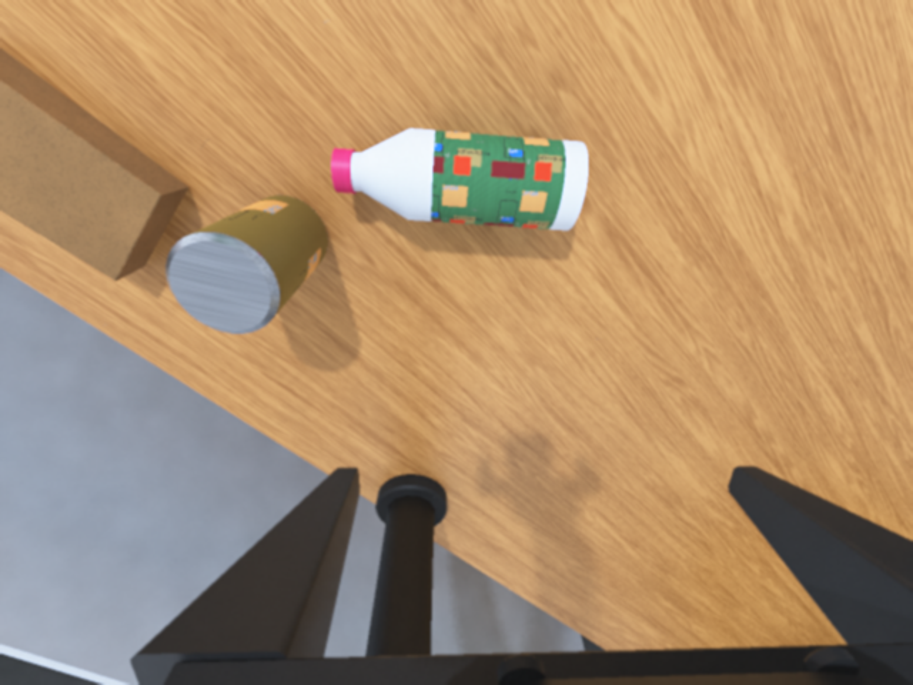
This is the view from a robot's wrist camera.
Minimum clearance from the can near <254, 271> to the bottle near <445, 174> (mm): 34 mm
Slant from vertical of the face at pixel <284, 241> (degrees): 0°
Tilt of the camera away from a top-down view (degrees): 30°
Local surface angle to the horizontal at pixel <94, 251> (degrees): 0°
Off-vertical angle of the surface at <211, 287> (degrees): 90°
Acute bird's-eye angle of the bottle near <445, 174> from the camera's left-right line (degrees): 4°
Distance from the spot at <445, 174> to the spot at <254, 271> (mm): 135 mm
